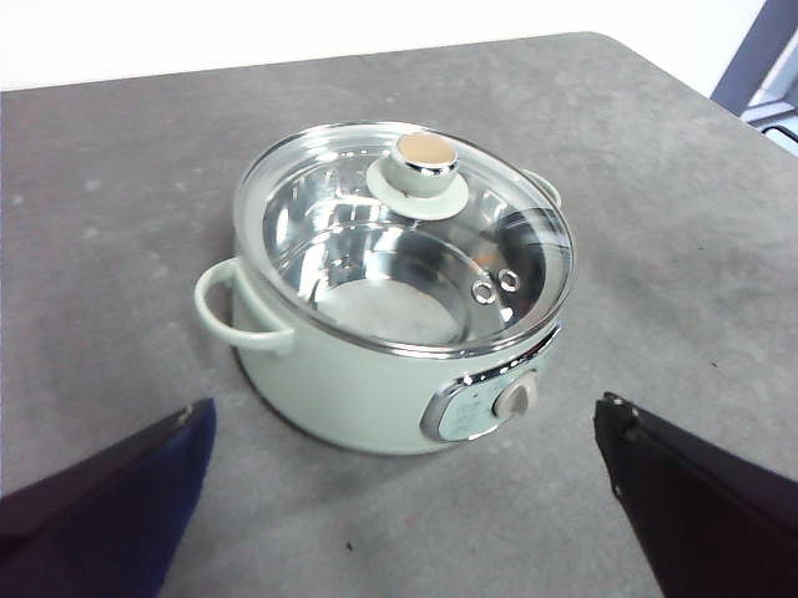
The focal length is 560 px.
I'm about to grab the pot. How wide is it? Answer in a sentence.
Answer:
My estimate is 22cm.
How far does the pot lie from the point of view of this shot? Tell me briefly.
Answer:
Looks like 51cm.
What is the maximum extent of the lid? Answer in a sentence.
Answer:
My estimate is 24cm.
